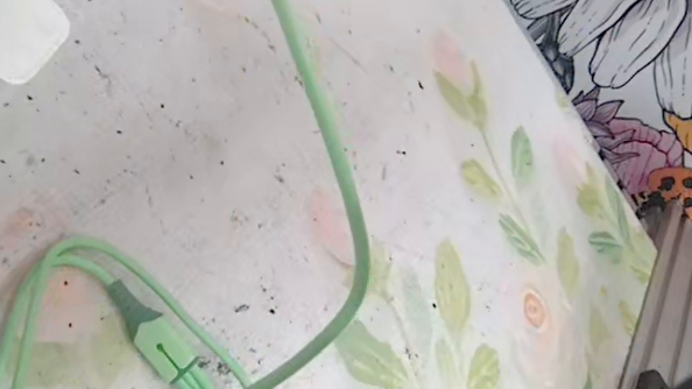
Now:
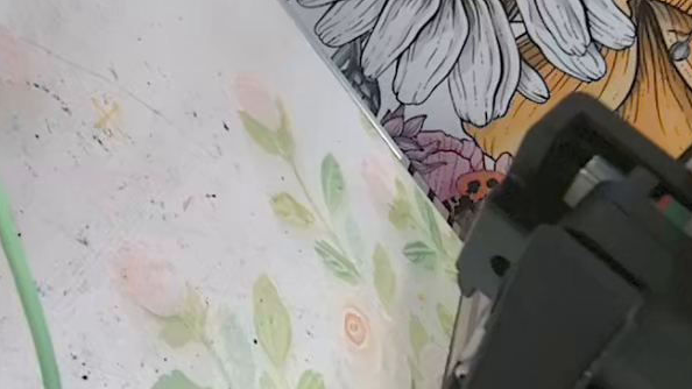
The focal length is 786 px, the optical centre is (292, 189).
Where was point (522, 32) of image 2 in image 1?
out of view
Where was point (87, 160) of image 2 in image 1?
[289, 99]
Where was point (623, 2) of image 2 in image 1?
out of view
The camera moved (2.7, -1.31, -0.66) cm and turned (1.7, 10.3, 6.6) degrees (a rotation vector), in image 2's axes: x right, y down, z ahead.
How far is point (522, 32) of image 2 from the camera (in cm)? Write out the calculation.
Match in image 1: out of view, so can't triangulate
Estimated depth ≈ 67.0 cm
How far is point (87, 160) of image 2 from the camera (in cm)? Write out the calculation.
Match in image 1: (289, 99)
Lens distortion: small
With the camera's turn undone = (289, 99) rotated by (-1.7, -10.3, -6.6) degrees = (137, 130)
Disparity in x = 137 - 87 = 50 px
Pixels from centre = 137 - 292 = -155 px
Depth = (focal length · move right - pixels from centre · move ahead) / disparity = (786 · 2.7 - (-155) · (-0.66)) / 50 = (2122.2 - 102.3) / 50 = 2019.9 / 50 = 40.4 cm
